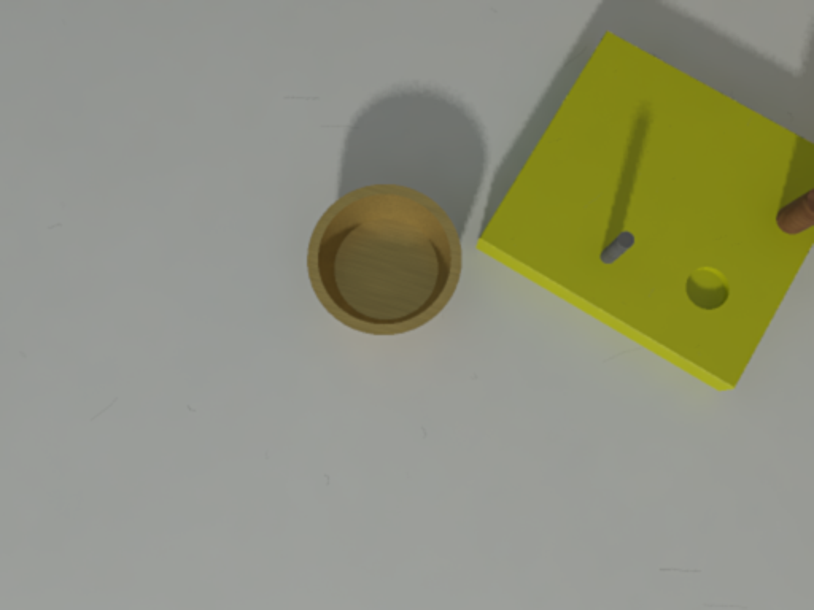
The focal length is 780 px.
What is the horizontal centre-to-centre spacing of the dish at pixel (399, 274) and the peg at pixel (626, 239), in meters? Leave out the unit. 0.09
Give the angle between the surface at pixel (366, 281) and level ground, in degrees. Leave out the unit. 0
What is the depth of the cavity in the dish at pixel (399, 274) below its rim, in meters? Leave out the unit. 0.02
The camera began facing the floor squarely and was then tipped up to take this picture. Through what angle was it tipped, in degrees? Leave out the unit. 10
